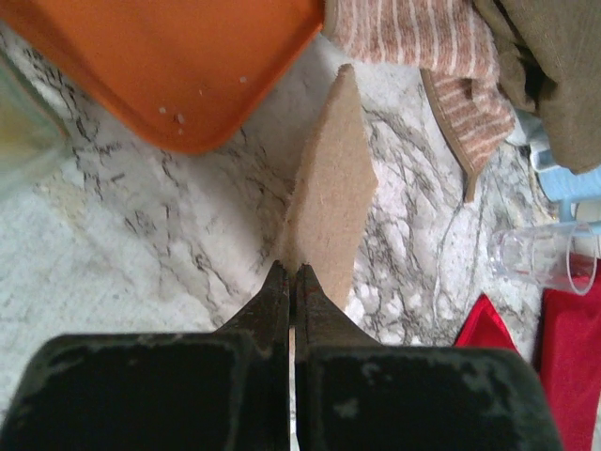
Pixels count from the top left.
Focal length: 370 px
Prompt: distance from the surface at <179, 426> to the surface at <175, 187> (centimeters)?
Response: 17.9 centimeters

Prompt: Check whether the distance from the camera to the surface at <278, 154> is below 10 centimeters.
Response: no

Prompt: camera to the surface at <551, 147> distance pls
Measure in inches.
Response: 12.7 inches

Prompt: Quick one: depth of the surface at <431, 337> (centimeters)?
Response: 31.2 centimeters

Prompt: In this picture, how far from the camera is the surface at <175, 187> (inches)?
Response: 7.7 inches

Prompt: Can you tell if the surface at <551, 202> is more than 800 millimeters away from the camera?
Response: no

